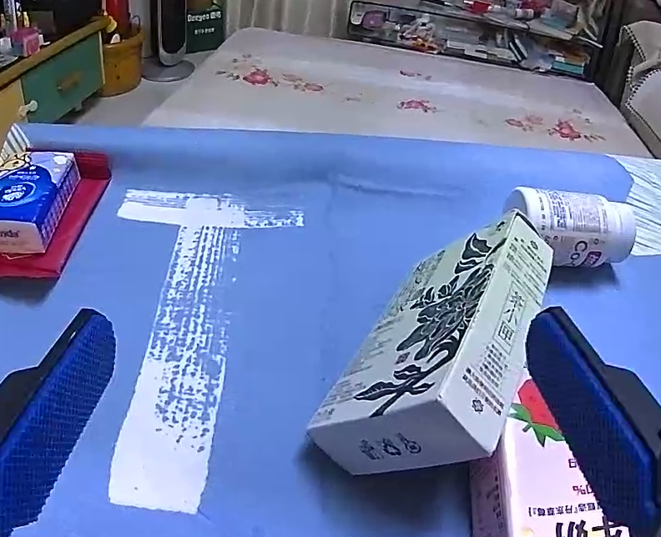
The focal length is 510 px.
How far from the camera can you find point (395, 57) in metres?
2.17

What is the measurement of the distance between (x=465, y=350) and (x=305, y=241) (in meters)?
0.16

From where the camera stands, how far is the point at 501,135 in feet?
5.43

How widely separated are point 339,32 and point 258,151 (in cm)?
251.0

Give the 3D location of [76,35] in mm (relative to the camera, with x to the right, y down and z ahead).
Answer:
(-968, -847, 1621)

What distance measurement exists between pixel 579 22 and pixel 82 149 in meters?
2.66

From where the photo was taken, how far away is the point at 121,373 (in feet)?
0.76

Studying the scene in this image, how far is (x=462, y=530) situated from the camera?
189mm

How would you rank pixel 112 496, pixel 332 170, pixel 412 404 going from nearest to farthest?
pixel 412 404 < pixel 112 496 < pixel 332 170

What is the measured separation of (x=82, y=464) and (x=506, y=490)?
0.554 feet

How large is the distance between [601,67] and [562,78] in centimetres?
22.9

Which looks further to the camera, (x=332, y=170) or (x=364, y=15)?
(x=364, y=15)

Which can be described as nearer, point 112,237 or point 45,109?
point 112,237

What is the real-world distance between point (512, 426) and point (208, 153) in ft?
0.87

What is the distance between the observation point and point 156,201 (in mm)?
327

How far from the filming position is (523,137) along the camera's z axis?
1658 mm

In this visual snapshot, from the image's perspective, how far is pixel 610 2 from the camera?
6.737 ft

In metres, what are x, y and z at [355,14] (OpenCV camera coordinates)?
(0.135, -1.257, 2.336)

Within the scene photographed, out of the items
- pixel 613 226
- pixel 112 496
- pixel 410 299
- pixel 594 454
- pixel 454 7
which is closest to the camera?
pixel 594 454

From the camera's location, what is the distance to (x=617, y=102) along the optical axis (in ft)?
6.56

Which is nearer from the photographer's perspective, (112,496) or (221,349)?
(112,496)

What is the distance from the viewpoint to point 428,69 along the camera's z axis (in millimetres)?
2068

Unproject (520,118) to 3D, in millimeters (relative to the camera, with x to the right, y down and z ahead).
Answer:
(718, -539, 1774)
